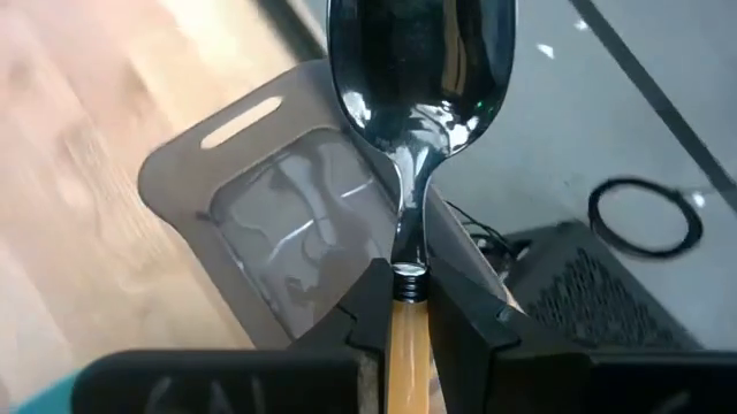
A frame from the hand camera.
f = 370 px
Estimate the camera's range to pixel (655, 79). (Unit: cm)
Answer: 131.7
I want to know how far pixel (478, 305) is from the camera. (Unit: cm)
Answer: 7.5
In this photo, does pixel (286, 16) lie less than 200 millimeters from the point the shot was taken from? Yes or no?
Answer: no
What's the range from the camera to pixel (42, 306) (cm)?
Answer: 26.2
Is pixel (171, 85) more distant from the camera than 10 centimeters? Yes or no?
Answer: yes
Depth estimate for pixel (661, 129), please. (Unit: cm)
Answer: 128.8
